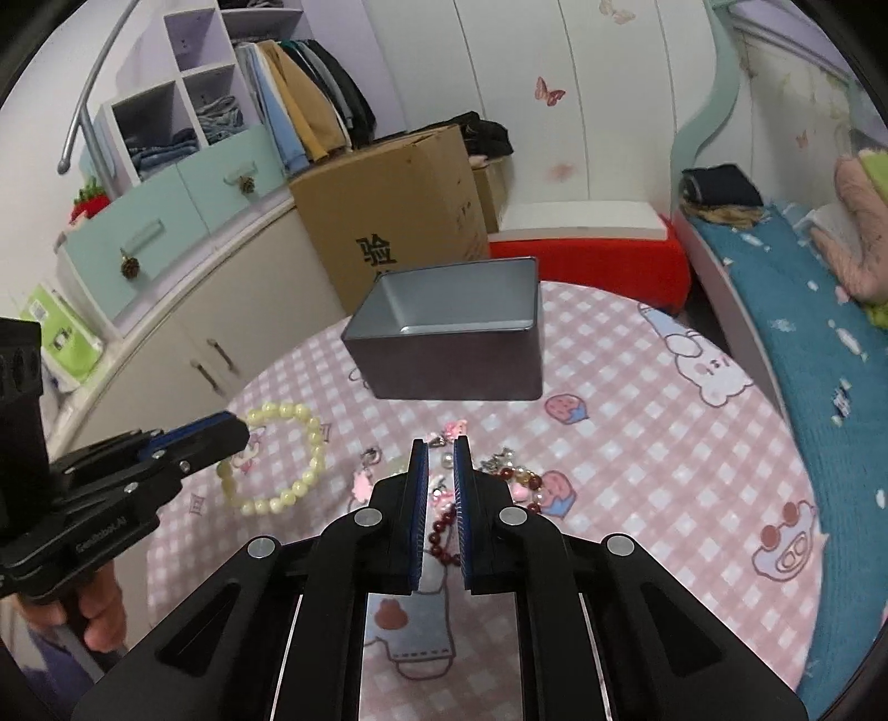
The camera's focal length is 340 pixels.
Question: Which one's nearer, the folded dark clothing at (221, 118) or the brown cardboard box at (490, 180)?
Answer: the folded dark clothing

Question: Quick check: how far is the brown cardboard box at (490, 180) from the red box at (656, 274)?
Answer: roughly 0.702 metres

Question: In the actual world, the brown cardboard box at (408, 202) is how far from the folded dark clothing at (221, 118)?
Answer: roughly 0.728 metres

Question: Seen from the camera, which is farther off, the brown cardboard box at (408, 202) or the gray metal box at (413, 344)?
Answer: the brown cardboard box

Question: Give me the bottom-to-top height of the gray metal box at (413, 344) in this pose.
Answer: roughly 0.068 metres

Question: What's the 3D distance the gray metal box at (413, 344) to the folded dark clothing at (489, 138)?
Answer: roughly 1.138 metres

